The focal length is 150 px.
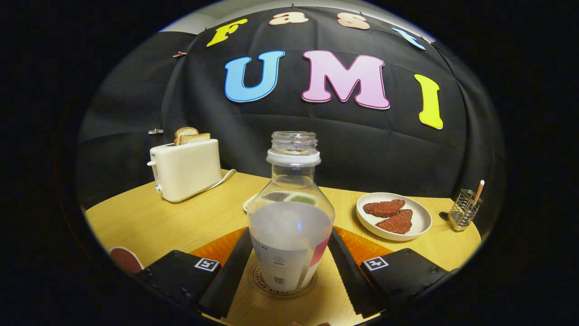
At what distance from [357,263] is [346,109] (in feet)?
1.77

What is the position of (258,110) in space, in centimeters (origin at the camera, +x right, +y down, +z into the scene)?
(-14.4, -27.4, 55.5)

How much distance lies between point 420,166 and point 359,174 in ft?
0.96

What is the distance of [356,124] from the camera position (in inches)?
19.07

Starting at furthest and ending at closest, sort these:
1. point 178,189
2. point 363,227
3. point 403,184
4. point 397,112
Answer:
point 403,184 → point 397,112 → point 178,189 → point 363,227

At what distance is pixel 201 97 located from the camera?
593 millimetres

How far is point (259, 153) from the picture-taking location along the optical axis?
23.68 inches

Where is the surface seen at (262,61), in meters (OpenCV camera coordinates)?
(-0.138, -0.557, 0.486)

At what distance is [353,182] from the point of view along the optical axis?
1.777 feet

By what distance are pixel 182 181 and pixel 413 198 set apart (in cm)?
70.2

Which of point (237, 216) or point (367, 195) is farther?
point (367, 195)

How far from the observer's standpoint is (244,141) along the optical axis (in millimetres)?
603

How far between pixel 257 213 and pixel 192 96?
90.9cm

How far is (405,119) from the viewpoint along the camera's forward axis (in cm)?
42.5

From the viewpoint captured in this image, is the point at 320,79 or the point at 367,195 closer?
the point at 367,195

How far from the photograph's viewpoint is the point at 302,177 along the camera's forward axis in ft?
0.30

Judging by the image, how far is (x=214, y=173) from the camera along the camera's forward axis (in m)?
0.42
